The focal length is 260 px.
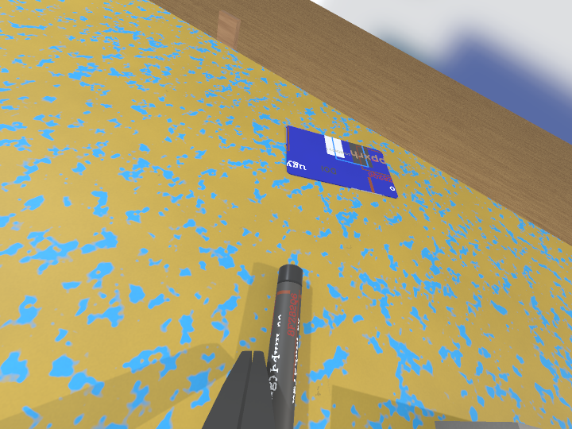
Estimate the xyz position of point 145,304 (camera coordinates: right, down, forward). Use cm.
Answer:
(-5.4, 3.5, 9.9)

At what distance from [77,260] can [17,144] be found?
2.81 inches

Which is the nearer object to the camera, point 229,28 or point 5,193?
point 5,193

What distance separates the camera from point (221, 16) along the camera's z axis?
133.7 centimetres

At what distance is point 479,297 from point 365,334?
88mm

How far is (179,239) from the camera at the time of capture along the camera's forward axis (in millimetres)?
119

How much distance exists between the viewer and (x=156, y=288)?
10.4 cm

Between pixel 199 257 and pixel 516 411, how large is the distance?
0.163 metres

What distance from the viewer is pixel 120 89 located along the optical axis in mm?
168

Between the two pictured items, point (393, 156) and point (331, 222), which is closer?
point (331, 222)

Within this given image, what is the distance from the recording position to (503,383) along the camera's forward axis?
0.127 meters

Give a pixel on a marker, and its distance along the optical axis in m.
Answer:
(285,345), 0.096 m

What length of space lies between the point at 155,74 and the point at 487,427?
0.259 m

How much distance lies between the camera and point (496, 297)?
6.35 inches

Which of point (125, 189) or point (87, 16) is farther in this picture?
point (87, 16)

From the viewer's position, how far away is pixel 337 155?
0.198m

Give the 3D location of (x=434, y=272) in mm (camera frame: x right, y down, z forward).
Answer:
(90, 35, 158)

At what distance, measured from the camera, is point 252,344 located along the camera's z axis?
10.3cm

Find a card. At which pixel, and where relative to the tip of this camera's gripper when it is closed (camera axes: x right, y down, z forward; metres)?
(337, 162), offset (0.050, -0.090, 0.099)
